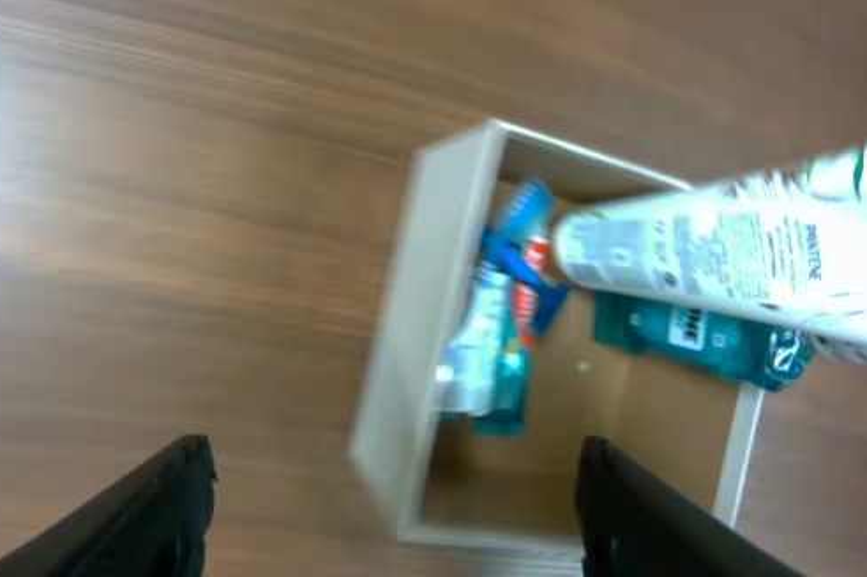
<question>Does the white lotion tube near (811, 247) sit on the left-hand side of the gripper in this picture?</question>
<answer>nope</answer>
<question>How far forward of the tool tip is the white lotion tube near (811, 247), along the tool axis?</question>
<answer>That'd be 0.120 metres.</answer>
